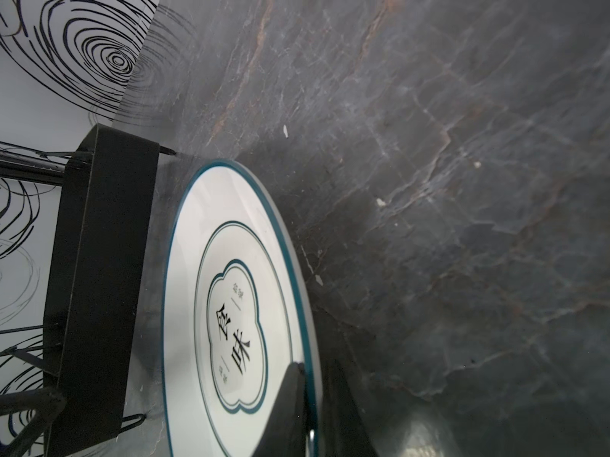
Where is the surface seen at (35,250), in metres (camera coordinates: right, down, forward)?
(-0.691, 0.051, 0.680)

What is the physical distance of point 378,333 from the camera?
10.6cm

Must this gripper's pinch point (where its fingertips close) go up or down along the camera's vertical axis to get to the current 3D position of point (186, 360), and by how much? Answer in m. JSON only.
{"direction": "down", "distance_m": 0.048}

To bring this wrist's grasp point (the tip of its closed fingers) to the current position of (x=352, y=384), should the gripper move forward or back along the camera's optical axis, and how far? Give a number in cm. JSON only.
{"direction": "forward", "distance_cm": 1.7}

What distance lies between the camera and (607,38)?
0.07m

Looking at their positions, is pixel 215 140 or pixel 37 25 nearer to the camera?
pixel 215 140

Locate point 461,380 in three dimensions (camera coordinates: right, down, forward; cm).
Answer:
(5.2, 4.7, 8.4)

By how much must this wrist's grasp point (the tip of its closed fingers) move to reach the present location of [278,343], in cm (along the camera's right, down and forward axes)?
(-1.5, 0.5, 3.8)

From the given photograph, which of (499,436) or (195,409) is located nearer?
(499,436)

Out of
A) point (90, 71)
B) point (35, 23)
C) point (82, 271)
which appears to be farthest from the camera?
point (90, 71)

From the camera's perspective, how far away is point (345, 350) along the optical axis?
0.12 metres

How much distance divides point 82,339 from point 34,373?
0.62 metres

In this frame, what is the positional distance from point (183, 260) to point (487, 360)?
0.660 feet

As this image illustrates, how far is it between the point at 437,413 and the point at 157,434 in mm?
282

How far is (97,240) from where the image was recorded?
0.23 meters

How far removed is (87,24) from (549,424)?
0.72m

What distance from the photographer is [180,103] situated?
295mm

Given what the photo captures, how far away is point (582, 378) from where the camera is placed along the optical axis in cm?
6.5

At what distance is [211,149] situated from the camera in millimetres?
230

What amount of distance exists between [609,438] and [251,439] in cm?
14.8

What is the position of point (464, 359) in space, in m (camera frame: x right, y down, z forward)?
(0.053, 0.041, 0.084)

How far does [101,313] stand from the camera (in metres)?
0.24

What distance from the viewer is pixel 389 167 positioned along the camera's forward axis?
0.11 metres

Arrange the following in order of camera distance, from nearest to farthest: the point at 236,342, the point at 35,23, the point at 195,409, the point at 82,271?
the point at 236,342 < the point at 195,409 < the point at 82,271 < the point at 35,23

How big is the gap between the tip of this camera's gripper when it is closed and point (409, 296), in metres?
0.05

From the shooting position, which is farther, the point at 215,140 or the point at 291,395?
the point at 215,140

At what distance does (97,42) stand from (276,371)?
653mm
